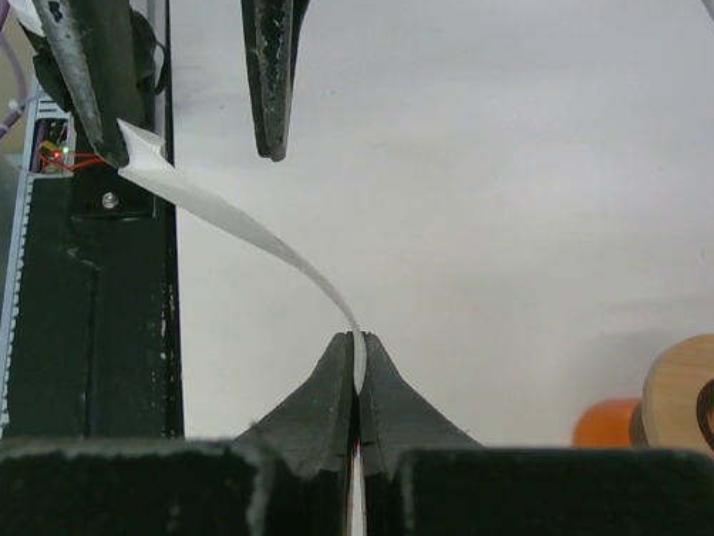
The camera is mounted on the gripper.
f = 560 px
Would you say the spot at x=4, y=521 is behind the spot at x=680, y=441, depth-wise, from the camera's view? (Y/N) N
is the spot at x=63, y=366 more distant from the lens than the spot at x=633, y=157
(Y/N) N
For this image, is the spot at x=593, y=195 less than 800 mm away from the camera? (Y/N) Y
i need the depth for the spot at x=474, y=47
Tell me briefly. Estimated at 656 mm.
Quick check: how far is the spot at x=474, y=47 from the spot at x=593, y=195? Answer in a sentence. It comes to 227 mm.
